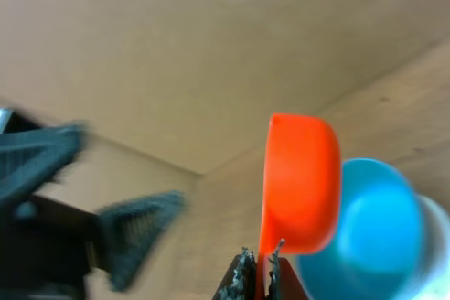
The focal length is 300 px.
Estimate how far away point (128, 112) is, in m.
0.67
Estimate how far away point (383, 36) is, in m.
0.42
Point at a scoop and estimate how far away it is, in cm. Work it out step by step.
Pixel: (302, 159)
Edges: (262, 220), (336, 226)
Apparent size = √((336 − 262)² + (226 − 220)²) = 74 px
Actual size ≈ 2.7 cm
Distance from the camera = focal length × actual size / apparent size = 300 × 2.7 / 74 = 10.9 cm
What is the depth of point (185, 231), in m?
0.99
